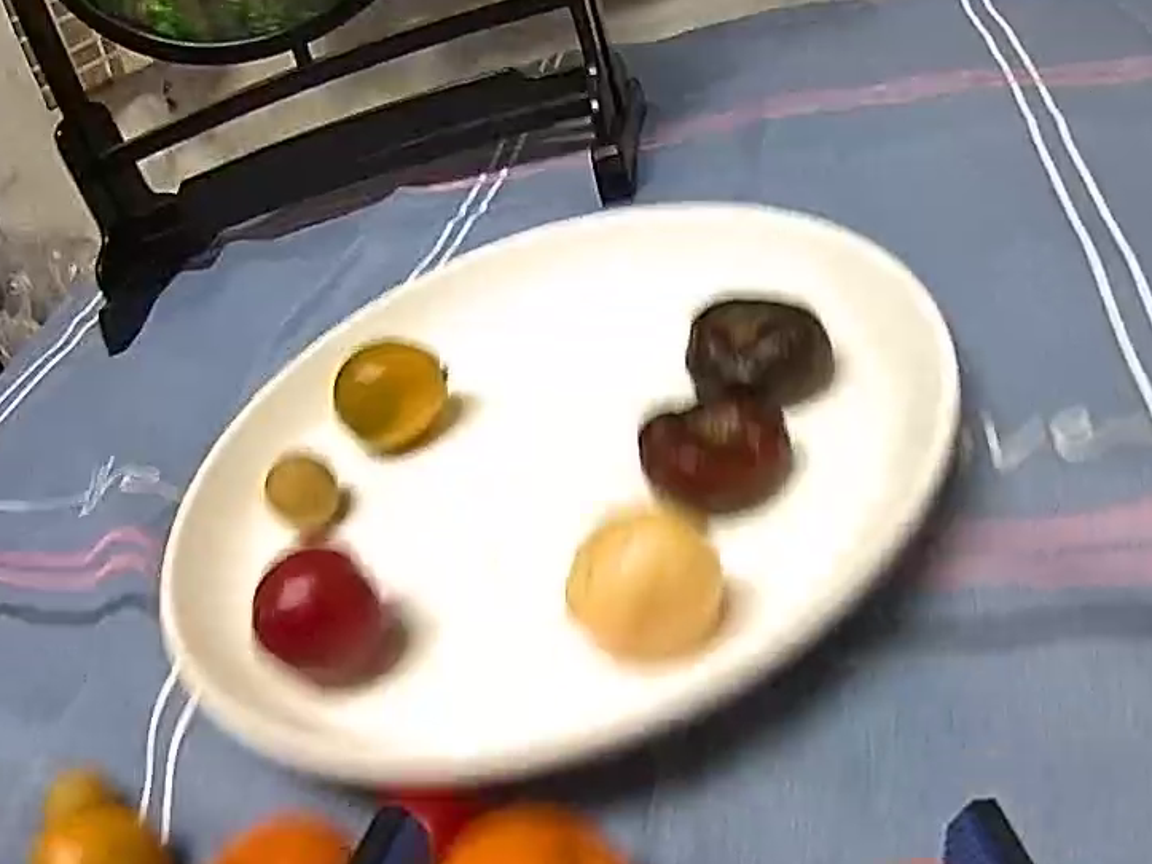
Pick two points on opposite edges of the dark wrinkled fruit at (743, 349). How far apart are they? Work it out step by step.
Real span ≈ 4.5 cm
Edge pixels: (689, 344), (832, 358)
Span in pixels = √((832 - 689)² + (358 - 344)²) = 144 px
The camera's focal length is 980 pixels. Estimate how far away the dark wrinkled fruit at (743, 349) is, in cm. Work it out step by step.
Distance = focal length · real span / span in pixels = 980 · 4.5 / 144 = 30.6 cm
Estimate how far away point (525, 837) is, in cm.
18.1
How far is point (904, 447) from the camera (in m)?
0.255
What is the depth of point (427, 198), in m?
0.538
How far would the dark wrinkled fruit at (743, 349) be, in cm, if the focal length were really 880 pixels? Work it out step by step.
Distance = focal length · real span / span in pixels = 880 · 4.5 / 144 = 27.5 cm
